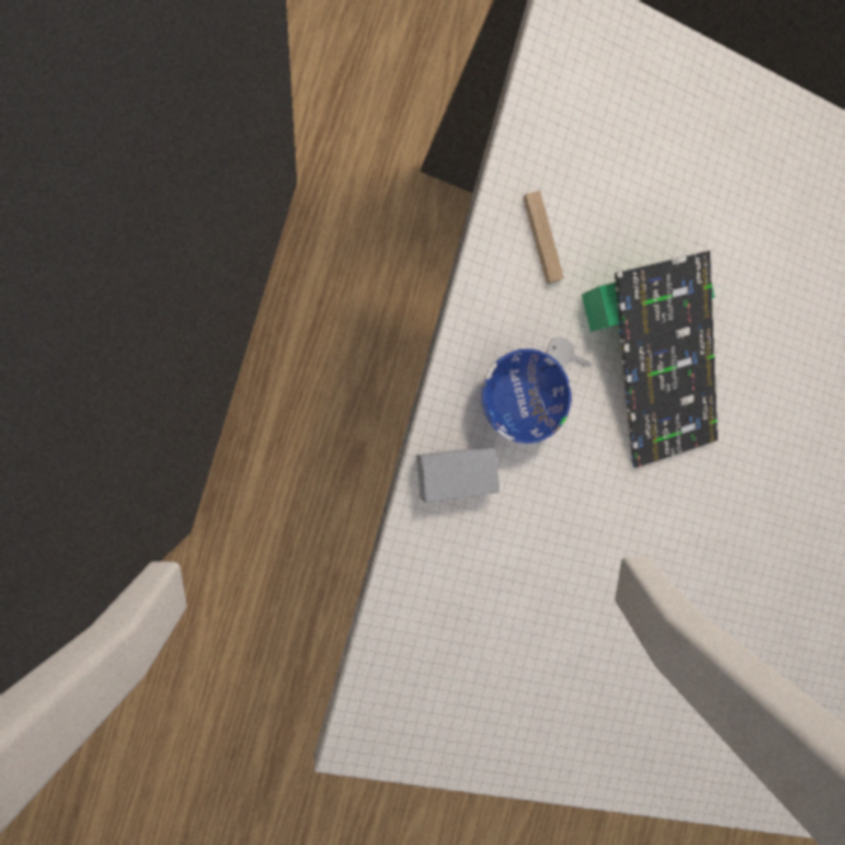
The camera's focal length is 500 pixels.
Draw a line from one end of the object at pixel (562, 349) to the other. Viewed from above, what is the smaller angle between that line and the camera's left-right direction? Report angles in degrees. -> about 22°
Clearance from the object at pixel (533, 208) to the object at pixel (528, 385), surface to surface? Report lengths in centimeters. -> about 8 cm
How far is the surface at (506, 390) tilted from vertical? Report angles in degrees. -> about 90°
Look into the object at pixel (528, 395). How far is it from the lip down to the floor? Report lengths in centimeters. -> about 3 cm
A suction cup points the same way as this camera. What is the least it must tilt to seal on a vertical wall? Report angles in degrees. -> about 78°
